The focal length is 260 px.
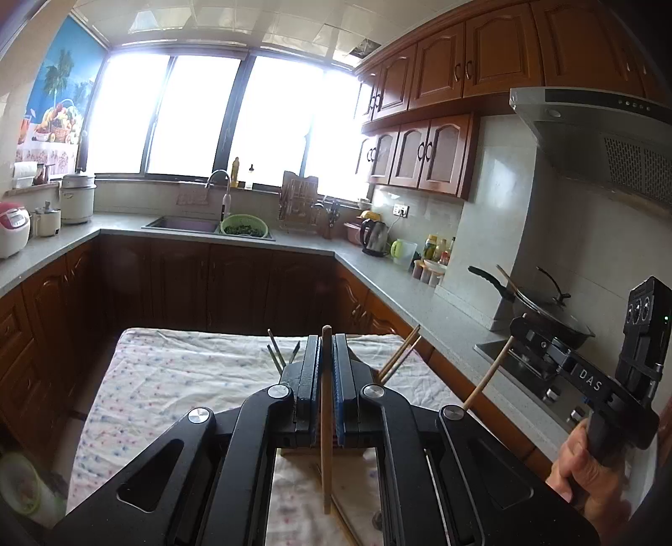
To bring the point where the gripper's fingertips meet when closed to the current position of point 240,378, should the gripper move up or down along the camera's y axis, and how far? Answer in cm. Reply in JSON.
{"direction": "down", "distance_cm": 17.6}

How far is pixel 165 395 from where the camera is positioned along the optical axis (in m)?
0.376

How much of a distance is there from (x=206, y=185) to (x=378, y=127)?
129.5cm

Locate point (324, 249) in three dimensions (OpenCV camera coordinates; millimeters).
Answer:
(4, -153, 1521)

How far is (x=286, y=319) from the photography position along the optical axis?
5.263 ft

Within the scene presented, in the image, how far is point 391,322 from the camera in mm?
968

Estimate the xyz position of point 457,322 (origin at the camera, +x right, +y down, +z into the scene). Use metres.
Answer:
(0.497, 0.172, 0.859)

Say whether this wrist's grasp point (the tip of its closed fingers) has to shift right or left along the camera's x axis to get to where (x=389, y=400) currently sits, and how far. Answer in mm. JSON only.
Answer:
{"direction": "right", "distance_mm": 22}

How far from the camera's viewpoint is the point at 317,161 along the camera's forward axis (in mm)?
2039

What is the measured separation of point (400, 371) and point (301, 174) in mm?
1816

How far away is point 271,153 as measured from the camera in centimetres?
190.5

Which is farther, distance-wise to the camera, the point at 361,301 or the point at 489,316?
the point at 361,301

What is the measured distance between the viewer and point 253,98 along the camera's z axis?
1.697m

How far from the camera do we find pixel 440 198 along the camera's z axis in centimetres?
137.8

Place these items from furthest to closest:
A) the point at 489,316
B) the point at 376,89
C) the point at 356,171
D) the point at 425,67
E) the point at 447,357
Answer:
the point at 356,171 → the point at 376,89 → the point at 425,67 → the point at 489,316 → the point at 447,357

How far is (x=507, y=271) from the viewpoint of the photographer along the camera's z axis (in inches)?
31.29

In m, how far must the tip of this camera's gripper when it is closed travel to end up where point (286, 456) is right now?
0.329

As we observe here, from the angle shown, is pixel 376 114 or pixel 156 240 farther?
pixel 376 114

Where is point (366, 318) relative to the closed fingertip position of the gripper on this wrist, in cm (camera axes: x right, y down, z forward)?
(19.4, 15.7, 101.4)

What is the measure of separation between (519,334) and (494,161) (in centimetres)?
101.3

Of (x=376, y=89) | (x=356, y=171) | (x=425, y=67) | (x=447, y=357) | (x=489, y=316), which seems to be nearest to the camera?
(x=447, y=357)

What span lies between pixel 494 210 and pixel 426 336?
0.592 m

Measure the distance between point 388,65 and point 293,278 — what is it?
1.596 meters

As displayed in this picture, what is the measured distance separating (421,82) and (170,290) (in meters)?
1.820

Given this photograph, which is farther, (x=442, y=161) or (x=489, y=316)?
(x=442, y=161)

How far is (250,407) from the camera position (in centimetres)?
7.2

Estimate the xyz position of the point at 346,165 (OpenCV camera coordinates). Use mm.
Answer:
(200, -956, 2112)
